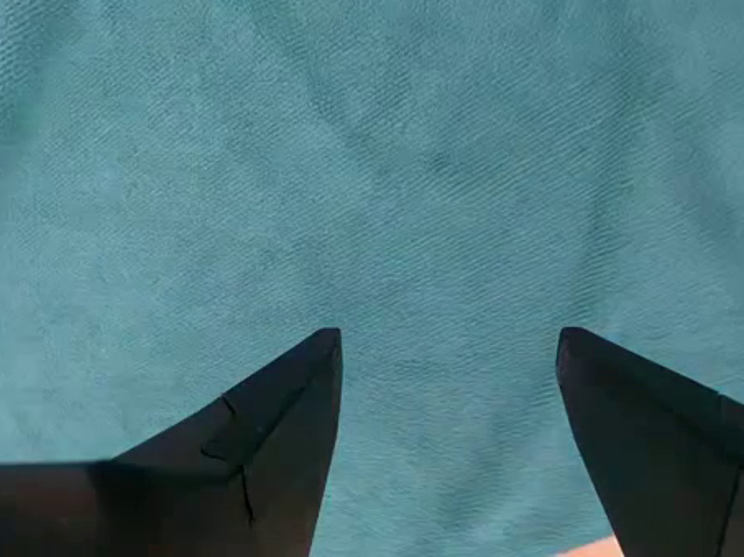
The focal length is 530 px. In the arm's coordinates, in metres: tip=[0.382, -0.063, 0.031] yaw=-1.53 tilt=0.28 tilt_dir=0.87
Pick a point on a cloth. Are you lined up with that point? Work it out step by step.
Cloth: at (445, 160)
Where the gripper would land: (473, 308)
Offset right in the picture: about -0.008 m
Offset up in the picture: about 0.039 m
Picture right, in the arm's axes = (cos(yaw), sin(yaw)) = (cos(-1.53), sin(-1.53)) = (0.041, -0.999)
Picture up, in the arm's axes = (-sin(yaw), cos(yaw)) = (0.999, 0.041)
Move = offset right * picture right + offset up * picture up = -0.008 * (0.041, -0.999) + 0.039 * (0.999, 0.041) = (0.039, 0.010) m
Goal = tip + move = (0.382, -0.063) + (0.039, 0.010) = (0.421, -0.053) m
Distance to move = sqrt(0.039^2 + 0.010^2) = 0.040 m
Lined up (within 0.02 m)? 0.040 >= 0.02, so no
